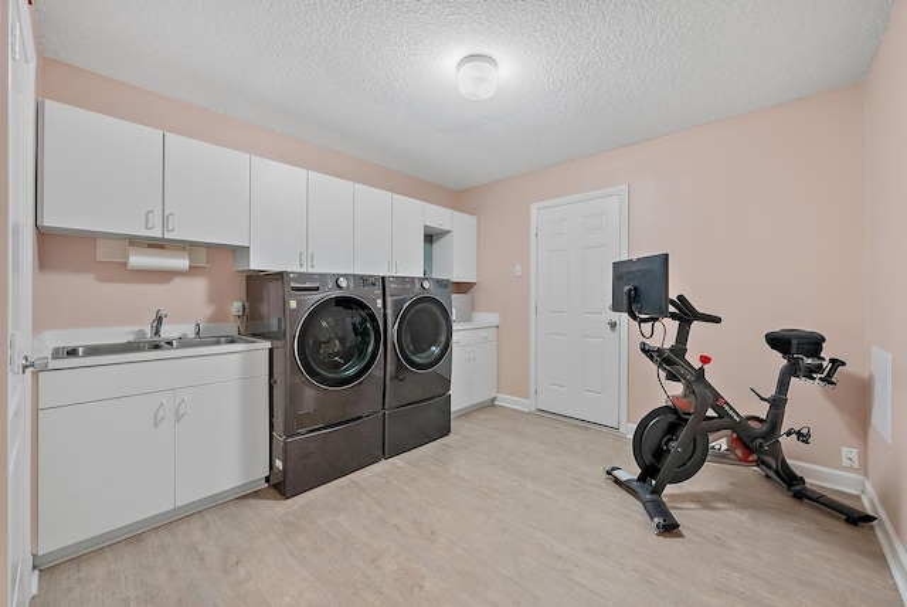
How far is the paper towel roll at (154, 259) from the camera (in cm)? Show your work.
Edges: (127, 257), (189, 261)
Real span: about 37.8 cm
Apparent span = sqrt((189 - 127)^2 + (261 - 257)^2) = 62 px
Focal length: about 380 px
Distance from the camera = focal length * real span / apparent span = 380 * 37.8 / 62 = 231.7 cm
